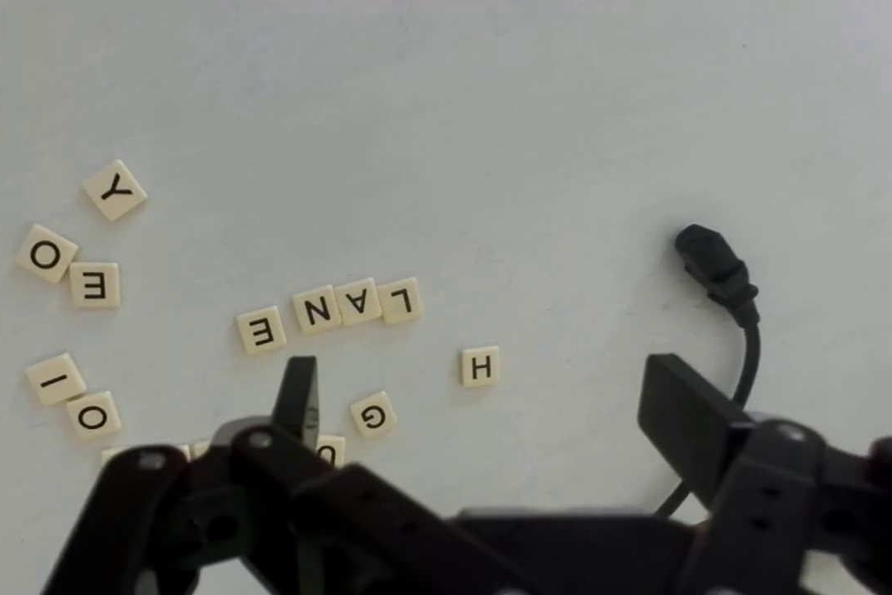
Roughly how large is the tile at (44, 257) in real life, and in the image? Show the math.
Actual span ≈ 1.9 cm
Edges: (35, 275), (57, 234)
Apparent span = √((57 - 35)² + (275 - 234)²) = 47 px
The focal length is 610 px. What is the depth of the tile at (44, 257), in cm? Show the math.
Depth = focal length · actual span / apparent span = 610 · 1.9 / 47 = 24.7 cm
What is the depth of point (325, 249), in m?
0.269
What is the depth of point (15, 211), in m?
0.242
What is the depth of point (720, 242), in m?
0.277
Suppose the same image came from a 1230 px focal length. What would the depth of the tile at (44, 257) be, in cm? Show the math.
Depth = focal length · actual span / apparent span = 1230 · 1.9 / 47 = 49.7 cm
